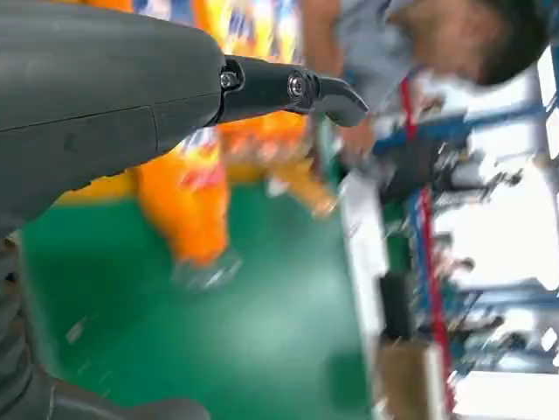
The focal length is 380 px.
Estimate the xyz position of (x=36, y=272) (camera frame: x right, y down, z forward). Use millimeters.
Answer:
(-167, 43, 251)

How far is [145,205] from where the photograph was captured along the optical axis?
12.98 inches

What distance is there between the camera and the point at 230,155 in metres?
0.450

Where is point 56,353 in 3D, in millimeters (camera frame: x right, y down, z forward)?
(-156, 100, 254)

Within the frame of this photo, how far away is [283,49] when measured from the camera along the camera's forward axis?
20.65 inches

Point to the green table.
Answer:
(244,342)

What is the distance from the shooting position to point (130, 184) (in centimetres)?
34.3

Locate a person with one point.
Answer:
(420,34)

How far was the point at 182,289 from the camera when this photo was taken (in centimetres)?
38.5

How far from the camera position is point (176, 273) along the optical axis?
1.235 ft

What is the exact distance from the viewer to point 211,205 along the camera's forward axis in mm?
342

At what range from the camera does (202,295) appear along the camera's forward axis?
41.1 centimetres
